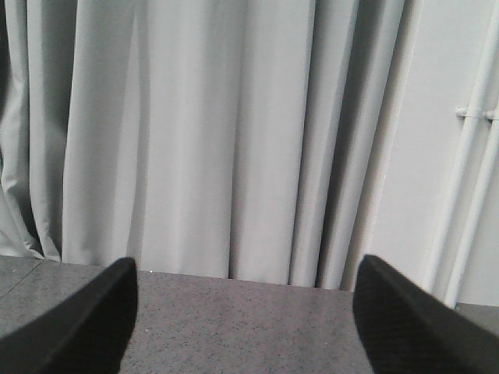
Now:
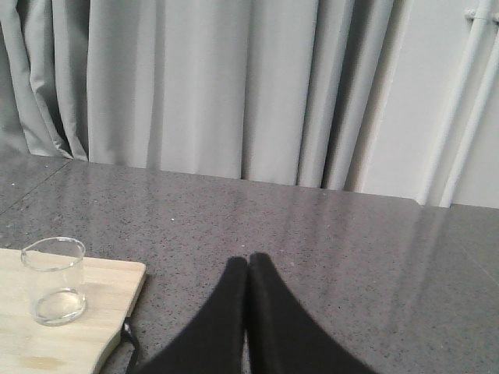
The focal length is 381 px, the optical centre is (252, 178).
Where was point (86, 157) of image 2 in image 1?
[58, 257]
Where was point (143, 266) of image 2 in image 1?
out of view
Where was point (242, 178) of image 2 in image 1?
[230, 276]
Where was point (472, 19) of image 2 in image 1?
[463, 117]
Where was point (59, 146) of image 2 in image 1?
[30, 247]
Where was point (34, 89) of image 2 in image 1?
[5, 189]
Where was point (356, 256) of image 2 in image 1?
out of view
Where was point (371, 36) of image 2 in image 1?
[361, 132]
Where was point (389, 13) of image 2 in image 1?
[379, 111]
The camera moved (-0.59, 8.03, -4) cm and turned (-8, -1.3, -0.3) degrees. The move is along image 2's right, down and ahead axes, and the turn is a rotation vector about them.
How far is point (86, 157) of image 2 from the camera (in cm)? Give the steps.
Same point in image 1: (58, 257)
Lens distortion: small
Corrected for the turn = (58, 257) rotated by (8, 1.3, 0.3) degrees = (72, 201)
Shift in y = 201 - 157 = 44 px
Pixels from centre = 201 - 178 = 23 px
Depth = (focal length * move down - pixels from centre * move ahead) / shift = (381 * 8.03 - 23 * (-4)) / 44 = (3059.43 - (-92)) / 44 = 3151.43 / 44 = 71.6 cm
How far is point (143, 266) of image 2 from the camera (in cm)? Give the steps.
Same point in image 1: out of view, so can't triangulate
Depth: about 41.8 cm
